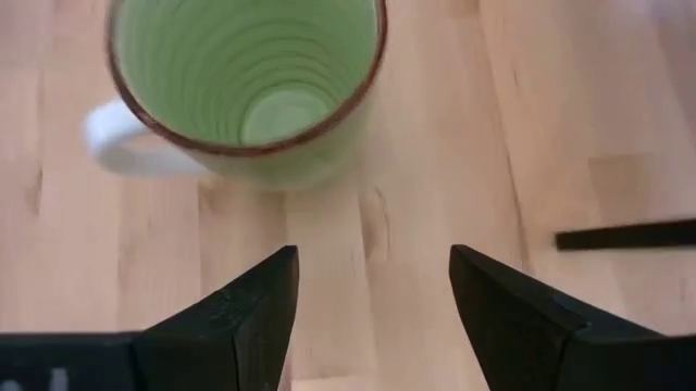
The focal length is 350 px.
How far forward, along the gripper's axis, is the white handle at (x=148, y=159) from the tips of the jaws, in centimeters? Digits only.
10.4
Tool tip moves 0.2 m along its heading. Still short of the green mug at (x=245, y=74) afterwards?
no
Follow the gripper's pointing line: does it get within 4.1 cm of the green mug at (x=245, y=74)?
no
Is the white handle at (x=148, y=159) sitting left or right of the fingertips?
left
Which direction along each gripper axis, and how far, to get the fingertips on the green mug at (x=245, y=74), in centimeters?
6.3 left, 5.1 up, 9.9 forward
